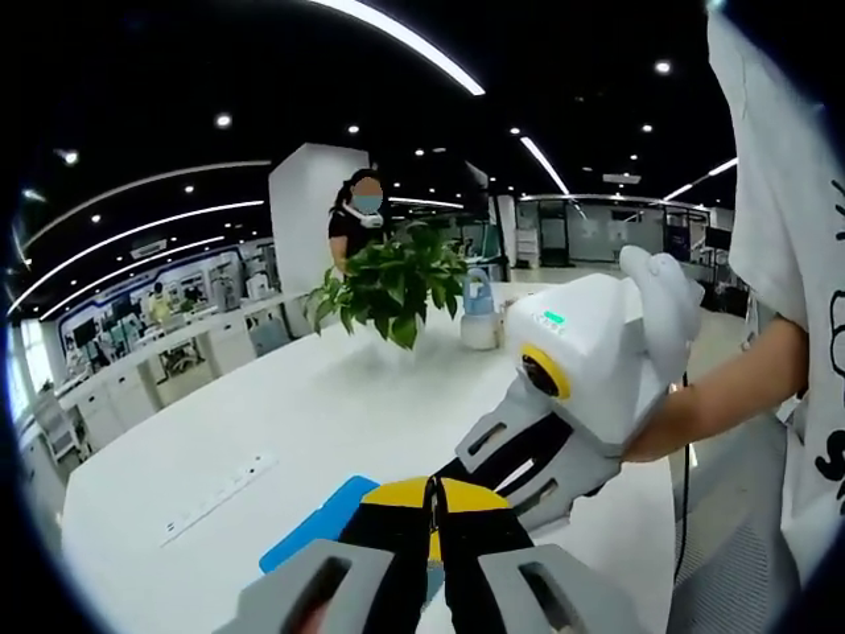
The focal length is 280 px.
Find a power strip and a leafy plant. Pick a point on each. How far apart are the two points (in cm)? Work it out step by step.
Power strip: pixel (262, 462), depth ≈ 38.1 cm
Leafy plant: pixel (388, 284), depth ≈ 55.6 cm
Gap across the image ≈ 38.5 cm
Depth gap = 55.6 − 38.1 = 17.5 cm
Distance = √(gap across the image² + depth gap²) = √(38.5² + 17.5²) = 42.3 cm
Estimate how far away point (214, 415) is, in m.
0.521
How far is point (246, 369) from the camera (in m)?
0.784
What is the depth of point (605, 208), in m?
4.600
